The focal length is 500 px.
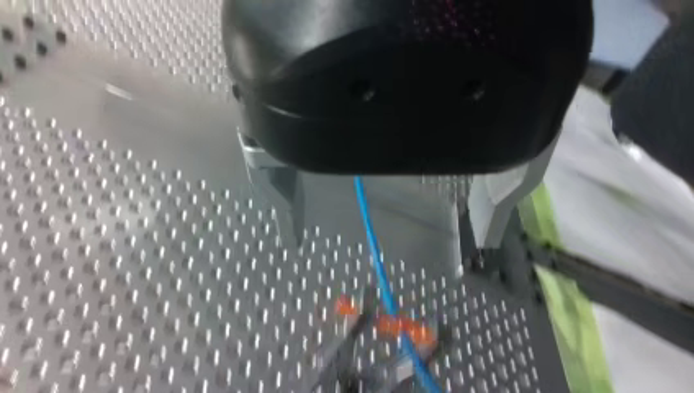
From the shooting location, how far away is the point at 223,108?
49.0 centimetres

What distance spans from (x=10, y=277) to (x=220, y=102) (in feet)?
0.865

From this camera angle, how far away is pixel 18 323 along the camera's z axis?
0.270 m

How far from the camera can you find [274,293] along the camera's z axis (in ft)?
1.159

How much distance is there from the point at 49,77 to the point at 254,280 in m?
0.255

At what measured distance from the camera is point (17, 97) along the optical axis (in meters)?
0.390

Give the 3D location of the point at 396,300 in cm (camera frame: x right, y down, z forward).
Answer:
(3.5, 7.1, 39.7)

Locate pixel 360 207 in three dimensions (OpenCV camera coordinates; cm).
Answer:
(0.8, -0.5, 46.3)

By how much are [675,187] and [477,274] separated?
2.019 feet

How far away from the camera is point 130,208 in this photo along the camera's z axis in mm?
357

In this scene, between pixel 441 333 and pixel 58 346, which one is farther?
pixel 441 333

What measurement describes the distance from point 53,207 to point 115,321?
0.098 m

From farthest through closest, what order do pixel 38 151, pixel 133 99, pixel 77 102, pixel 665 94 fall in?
pixel 665 94
pixel 133 99
pixel 77 102
pixel 38 151

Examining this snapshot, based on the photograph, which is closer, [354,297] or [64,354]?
[64,354]

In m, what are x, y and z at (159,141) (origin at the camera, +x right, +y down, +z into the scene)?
(-0.162, -0.059, 0.419)

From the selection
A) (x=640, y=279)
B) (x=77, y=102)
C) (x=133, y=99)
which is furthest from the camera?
(x=640, y=279)

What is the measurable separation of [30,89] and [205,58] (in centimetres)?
18.6

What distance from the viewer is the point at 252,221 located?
0.396m

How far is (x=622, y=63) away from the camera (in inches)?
42.34

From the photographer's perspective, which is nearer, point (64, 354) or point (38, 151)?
point (64, 354)

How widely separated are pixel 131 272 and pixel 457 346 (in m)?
0.242

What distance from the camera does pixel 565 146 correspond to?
2.597 ft

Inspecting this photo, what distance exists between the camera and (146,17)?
1.818ft
